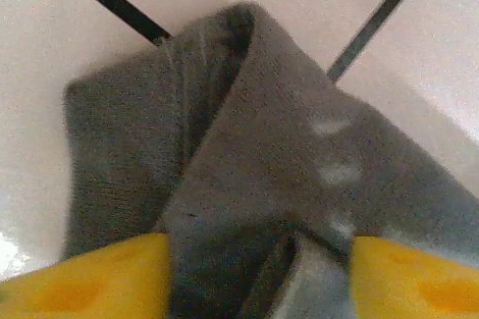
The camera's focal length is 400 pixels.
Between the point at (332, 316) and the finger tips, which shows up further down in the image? The point at (332, 316) is further down in the image.
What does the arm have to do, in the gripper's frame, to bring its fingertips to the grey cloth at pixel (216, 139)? Travel 0.4 inches to the left, 1.1 inches up and 0.2 inches forward.
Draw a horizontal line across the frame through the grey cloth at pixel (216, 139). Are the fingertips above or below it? The fingertips appear below the grey cloth at pixel (216, 139) in the frame.
